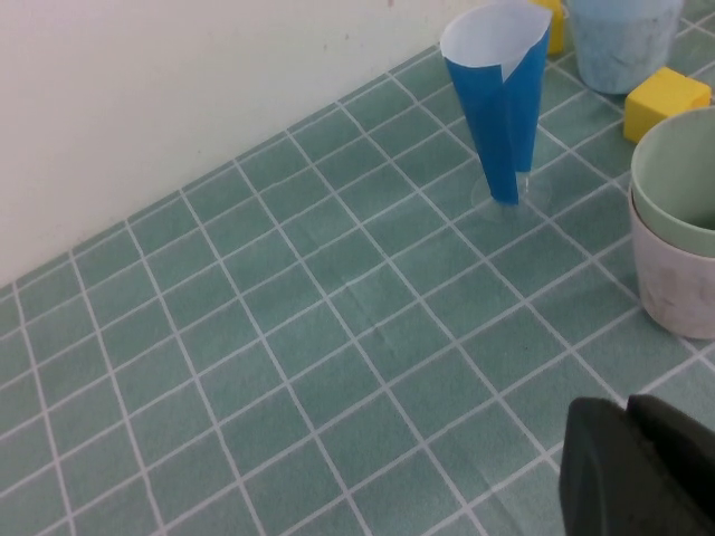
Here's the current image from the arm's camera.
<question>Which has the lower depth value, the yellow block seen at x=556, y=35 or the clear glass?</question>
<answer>the clear glass</answer>
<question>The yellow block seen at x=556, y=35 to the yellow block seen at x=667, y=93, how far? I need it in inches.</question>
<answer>~4.9 in</answer>
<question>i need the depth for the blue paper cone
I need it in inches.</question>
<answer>~14.9 in</answer>
